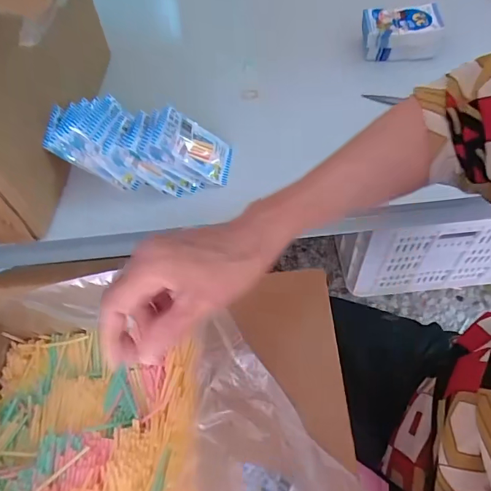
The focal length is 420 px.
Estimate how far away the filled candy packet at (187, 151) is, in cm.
51.3
